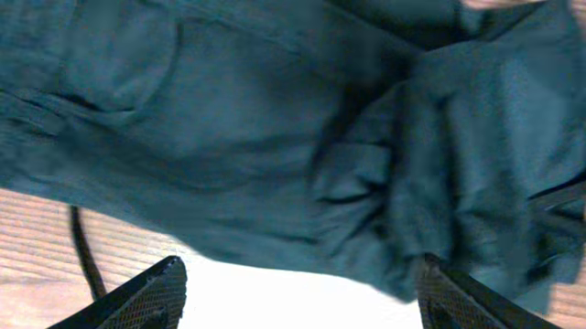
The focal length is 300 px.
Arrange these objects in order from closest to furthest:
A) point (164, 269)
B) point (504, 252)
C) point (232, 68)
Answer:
point (164, 269) < point (504, 252) < point (232, 68)

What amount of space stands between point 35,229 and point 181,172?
0.13m

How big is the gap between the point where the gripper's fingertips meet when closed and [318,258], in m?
0.15

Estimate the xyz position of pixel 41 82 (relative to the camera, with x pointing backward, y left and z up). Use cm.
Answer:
(-24.6, 21.2, 6.9)

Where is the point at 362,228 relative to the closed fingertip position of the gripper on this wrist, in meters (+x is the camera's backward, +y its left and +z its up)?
(-0.128, -0.051, -0.014)

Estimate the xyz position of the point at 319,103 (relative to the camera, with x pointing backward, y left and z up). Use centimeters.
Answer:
(-24.3, -2.0, 5.0)

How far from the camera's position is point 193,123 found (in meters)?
0.24

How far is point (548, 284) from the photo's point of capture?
211 mm

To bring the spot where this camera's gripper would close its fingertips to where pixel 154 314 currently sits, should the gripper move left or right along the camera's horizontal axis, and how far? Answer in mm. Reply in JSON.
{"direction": "left", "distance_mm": 36}

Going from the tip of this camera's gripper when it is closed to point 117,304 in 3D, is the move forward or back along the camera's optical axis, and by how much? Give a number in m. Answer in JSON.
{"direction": "back", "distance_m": 0.033}

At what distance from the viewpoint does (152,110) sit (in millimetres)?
245

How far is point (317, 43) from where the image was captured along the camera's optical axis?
244mm

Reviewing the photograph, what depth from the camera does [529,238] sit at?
0.689 ft

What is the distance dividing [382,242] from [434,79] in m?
0.12

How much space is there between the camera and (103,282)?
0.24m

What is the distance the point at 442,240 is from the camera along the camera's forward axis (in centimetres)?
20.9

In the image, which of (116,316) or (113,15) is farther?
(113,15)

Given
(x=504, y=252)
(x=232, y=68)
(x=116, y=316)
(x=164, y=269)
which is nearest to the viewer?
(x=116, y=316)

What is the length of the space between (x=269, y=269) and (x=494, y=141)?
0.632ft

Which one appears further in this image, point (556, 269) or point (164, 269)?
point (556, 269)

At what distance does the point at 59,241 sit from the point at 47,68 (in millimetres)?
145

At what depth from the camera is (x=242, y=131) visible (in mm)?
244

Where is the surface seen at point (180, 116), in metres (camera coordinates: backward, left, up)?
(-0.245, 0.094, 0.040)

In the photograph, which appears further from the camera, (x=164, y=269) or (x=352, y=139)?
(x=352, y=139)

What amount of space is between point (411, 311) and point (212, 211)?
18.1 cm

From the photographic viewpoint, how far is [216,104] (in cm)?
24.5

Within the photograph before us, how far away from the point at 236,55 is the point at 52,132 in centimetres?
16.7
